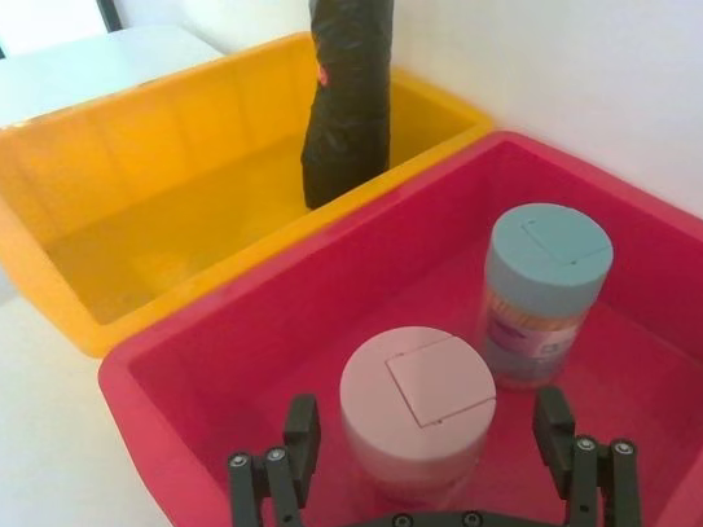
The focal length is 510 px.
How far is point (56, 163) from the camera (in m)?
0.285
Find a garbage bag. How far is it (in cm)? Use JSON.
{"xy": [347, 132], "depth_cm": 28.8}
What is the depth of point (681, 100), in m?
0.220
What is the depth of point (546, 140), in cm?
28.3
